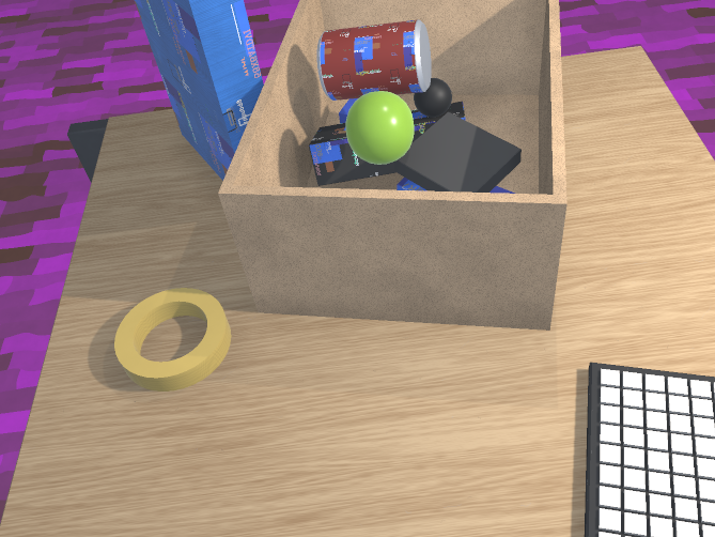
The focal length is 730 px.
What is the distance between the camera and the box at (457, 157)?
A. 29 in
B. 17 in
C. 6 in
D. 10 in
A. 29 in
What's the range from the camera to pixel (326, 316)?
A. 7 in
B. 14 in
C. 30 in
C. 30 in
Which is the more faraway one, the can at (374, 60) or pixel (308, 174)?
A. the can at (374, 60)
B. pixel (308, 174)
B. pixel (308, 174)
